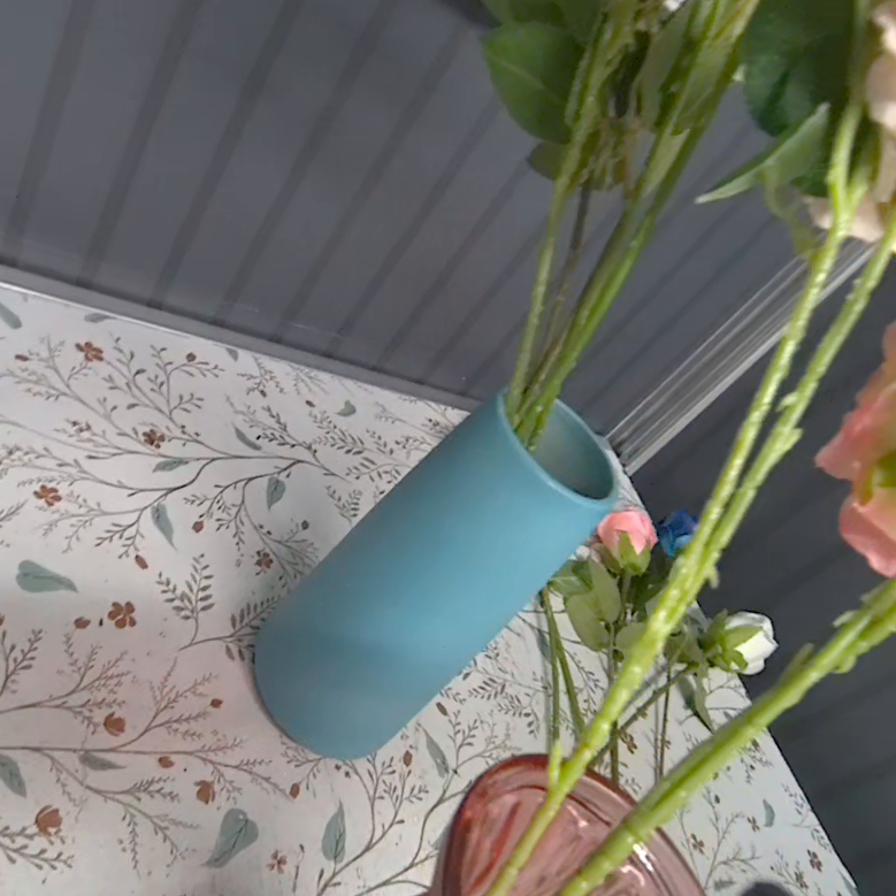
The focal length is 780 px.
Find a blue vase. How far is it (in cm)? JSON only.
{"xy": [397, 610], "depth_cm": 37.0}
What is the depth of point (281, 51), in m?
0.503
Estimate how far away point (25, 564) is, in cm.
41.6
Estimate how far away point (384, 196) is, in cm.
60.3
